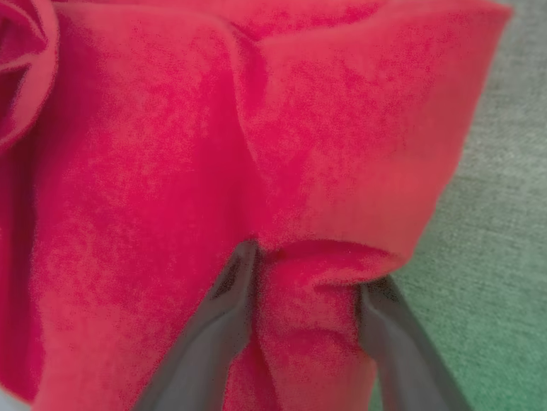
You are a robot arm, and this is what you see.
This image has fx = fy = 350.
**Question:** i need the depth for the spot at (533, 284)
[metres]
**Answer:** About 0.079m.

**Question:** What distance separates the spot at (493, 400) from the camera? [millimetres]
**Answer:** Roughly 84mm from the viewpoint.

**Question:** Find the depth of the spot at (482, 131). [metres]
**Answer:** Its depth is about 0.084m.

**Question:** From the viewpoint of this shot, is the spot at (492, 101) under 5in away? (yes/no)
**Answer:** Yes.

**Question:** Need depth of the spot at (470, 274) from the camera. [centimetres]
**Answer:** Maybe 8.5cm.

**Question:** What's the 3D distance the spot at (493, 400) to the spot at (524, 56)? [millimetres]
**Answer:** Estimated: 87mm.

